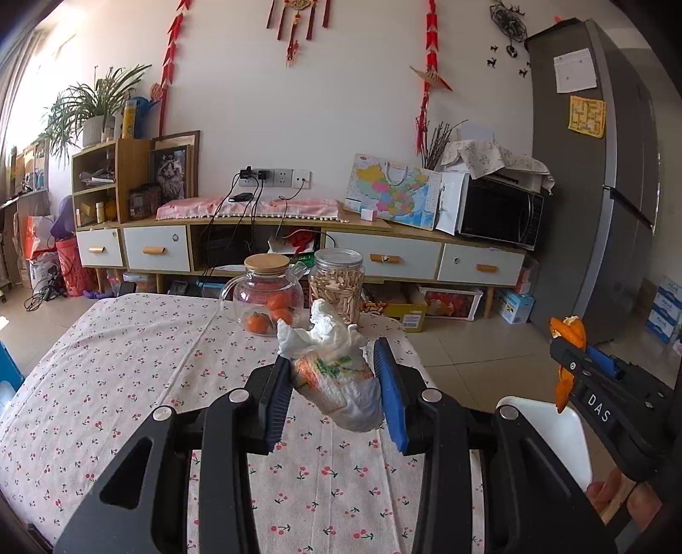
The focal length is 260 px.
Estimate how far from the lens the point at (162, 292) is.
103.9 centimetres, roughly.
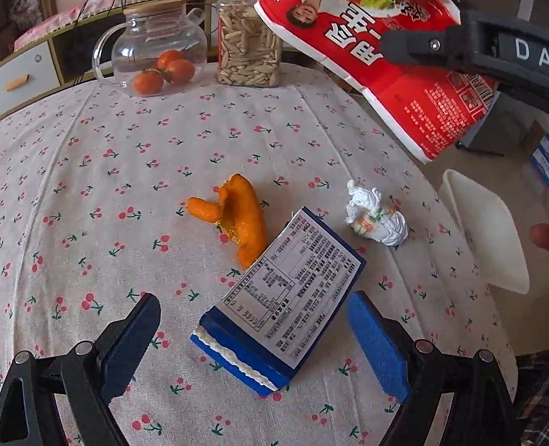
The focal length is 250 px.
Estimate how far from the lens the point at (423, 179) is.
25.3 centimetres, roughly.
